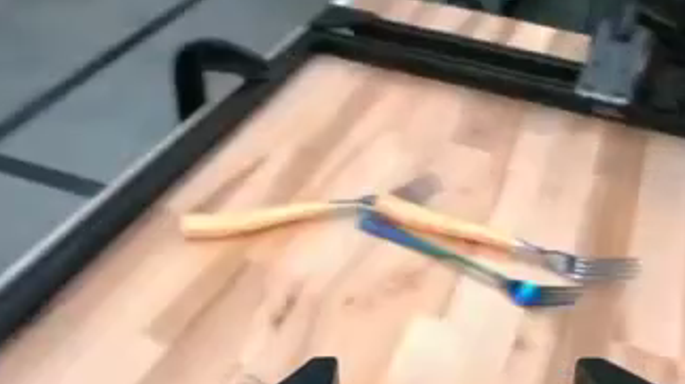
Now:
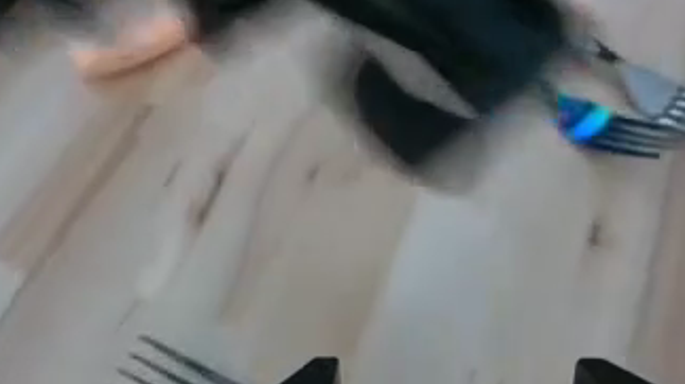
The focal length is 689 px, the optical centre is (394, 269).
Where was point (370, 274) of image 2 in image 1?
[382, 357]
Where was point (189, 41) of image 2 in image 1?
[274, 224]
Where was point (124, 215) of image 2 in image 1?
[231, 317]
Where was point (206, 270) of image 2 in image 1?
[282, 349]
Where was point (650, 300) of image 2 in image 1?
[551, 379]
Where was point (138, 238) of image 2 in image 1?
[240, 330]
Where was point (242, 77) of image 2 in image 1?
[306, 248]
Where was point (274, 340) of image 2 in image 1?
out of view
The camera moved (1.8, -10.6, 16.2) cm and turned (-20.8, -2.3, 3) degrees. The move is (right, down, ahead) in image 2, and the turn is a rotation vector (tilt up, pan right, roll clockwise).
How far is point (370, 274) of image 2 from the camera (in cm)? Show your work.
Match in image 1: (382, 357)
Lens distortion: small
Corrected for the turn = (382, 357) rotated by (20.8, 2.3, -3) degrees = (408, 103)
Parallax in y = 103 - 274 = -171 px
Pixels from centre = 103 - 269 = -166 px
Depth = (focal length * move down - pixels from centre * move ahead) / parallax = (689 * (-10.6) - (-166) * 16.2) / (-171) = (-7303.4 - (-2689.2)) / (-171) = -4614.2 / (-171) = 27.0 cm
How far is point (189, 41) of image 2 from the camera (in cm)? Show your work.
Match in image 1: (274, 224)
Lens distortion: small
Corrected for the turn = (274, 224) rotated by (20.8, 2.3, -3) degrees = (283, -38)
Parallax in x = 283 - 189 = 94 px
Pixels from centre = 283 - 394 = -111 px
Depth = (focal length * move right - pixels from centre * move ahead) / parallax = (689 * 1.8 - (-111) * 16.2) / 94 = (1240.2 - (-1798.2)) / 94 = 3038.4 / 94 = 32.3 cm
